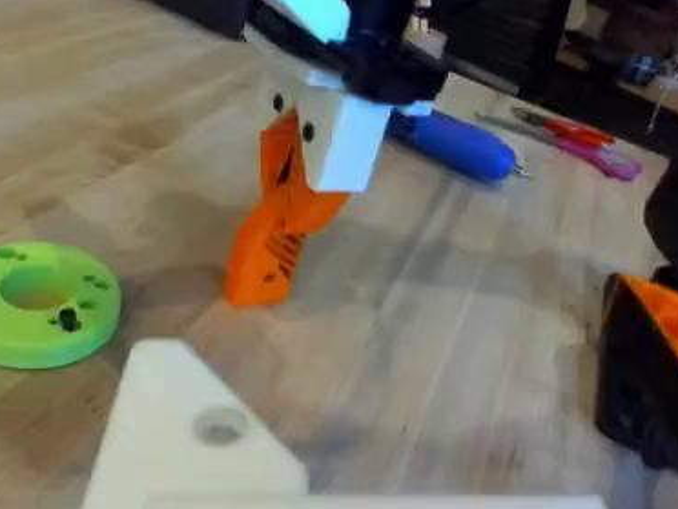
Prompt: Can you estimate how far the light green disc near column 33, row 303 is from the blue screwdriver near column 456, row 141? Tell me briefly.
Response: Just about 42.9 centimeters.

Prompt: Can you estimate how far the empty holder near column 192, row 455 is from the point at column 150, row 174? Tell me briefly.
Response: Just about 43.3 centimeters.

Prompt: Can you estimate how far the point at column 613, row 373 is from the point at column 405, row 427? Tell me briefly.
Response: Just about 17.2 centimeters.

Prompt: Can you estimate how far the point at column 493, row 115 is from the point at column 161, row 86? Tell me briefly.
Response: Just about 41.1 centimeters.

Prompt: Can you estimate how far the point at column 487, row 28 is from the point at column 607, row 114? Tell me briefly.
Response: Just about 55.0 centimeters.

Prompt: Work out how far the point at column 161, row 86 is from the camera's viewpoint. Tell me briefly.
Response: Roughly 64.6 centimeters from the viewpoint.

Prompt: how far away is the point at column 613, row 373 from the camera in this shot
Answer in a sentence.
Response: The camera is 46.2 centimeters from the point at column 613, row 373.

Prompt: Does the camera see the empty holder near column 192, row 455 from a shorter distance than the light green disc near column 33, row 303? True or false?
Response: true

